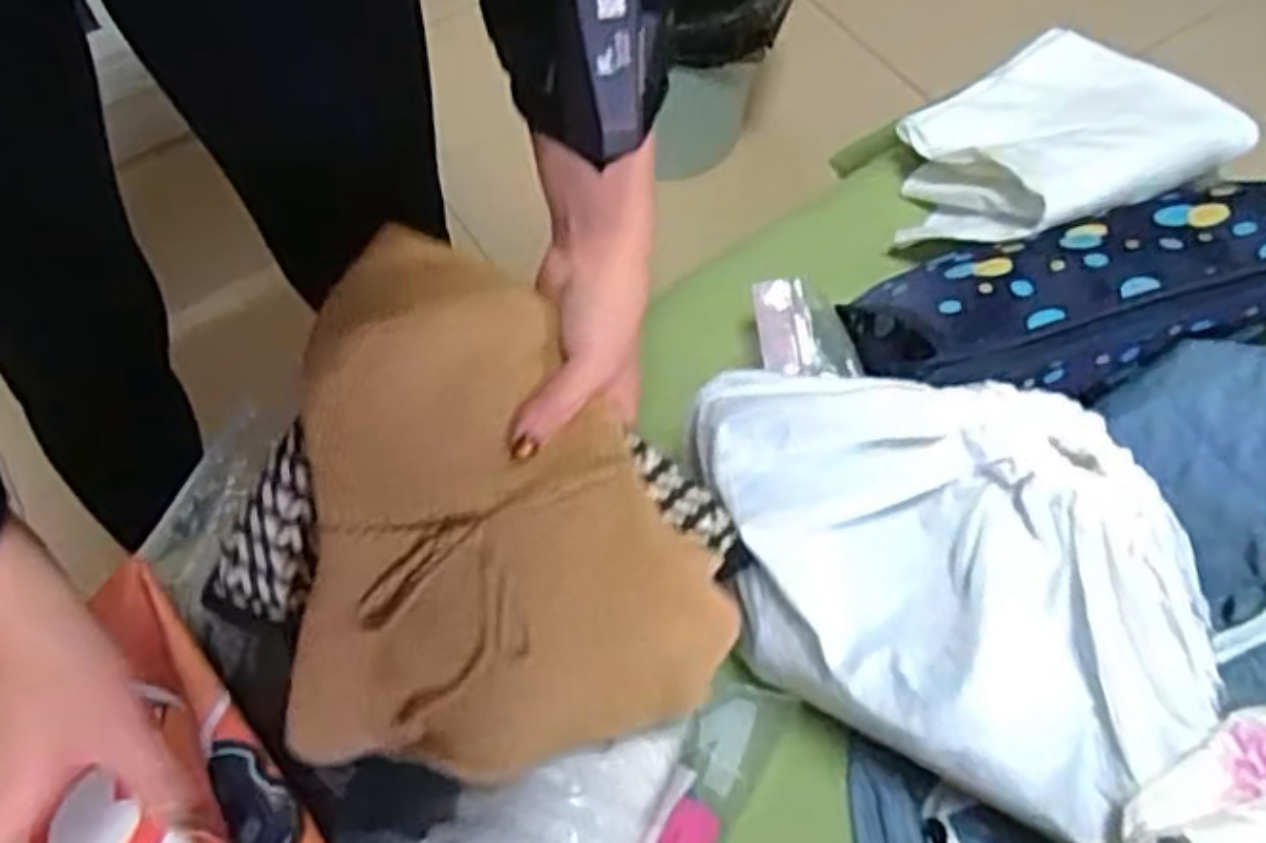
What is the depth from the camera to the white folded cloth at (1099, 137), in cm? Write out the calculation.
Opposite edges: (895, 238), (1257, 123)
Actual size across the view ≈ 24.8 cm
Size in the image = sqrt((1257 - 895)^2 + (238 - 123)^2) = 380 px
Focal length ≈ 1110 px
Depth = focal length * actual size / size in the image = 1110 * 24.8 / 380 = 72.4 cm
